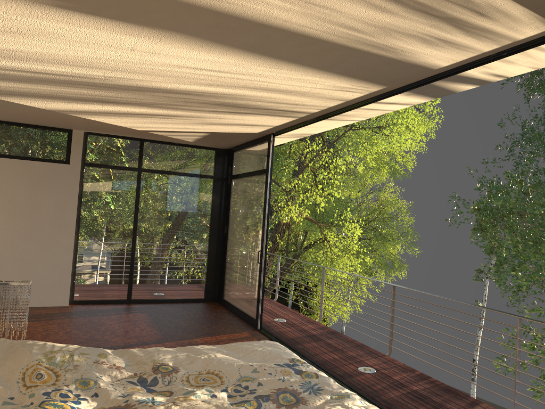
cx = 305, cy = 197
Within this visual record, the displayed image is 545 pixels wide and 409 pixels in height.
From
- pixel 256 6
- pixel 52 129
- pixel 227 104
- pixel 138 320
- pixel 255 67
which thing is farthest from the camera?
pixel 52 129

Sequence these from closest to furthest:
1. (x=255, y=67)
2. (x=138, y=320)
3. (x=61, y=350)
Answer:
(x=61, y=350) < (x=255, y=67) < (x=138, y=320)

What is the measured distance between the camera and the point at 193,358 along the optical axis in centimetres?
264

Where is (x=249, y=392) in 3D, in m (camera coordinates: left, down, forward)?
(0.27, 0.95, 2.29)

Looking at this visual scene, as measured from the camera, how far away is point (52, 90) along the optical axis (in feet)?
9.54

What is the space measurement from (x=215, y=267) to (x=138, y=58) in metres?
5.57

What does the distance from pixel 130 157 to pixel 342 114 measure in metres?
3.76

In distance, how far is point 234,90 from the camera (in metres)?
3.29

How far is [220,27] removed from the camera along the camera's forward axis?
201cm

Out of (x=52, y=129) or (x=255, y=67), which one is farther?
(x=52, y=129)

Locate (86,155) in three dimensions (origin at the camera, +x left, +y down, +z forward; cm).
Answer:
(317, -60, 680)

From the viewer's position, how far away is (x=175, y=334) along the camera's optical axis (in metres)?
5.44

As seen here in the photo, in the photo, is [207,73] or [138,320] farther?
[138,320]

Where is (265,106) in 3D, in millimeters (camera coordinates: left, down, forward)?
(340, -775, 3997)

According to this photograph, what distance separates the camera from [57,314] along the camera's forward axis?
19.8ft

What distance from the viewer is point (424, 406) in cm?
375

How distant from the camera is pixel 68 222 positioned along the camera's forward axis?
260 inches

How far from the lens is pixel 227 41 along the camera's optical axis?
221cm

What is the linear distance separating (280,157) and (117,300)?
10530 mm

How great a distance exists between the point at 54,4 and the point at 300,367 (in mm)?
2073

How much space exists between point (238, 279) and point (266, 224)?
119 centimetres

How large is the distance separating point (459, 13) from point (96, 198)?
6.13 meters
